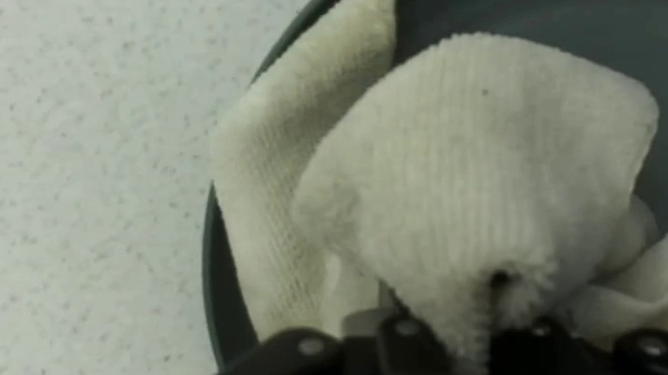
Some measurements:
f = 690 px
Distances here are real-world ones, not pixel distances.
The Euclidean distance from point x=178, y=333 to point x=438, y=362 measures seven inches.
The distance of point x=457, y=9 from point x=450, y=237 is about four inches.
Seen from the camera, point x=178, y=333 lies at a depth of ten inches.
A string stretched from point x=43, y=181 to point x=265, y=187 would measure four inches.
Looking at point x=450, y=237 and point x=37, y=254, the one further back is point x=37, y=254.
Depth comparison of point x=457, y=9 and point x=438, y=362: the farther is point x=457, y=9.
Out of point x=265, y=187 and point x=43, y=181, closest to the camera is point x=265, y=187.
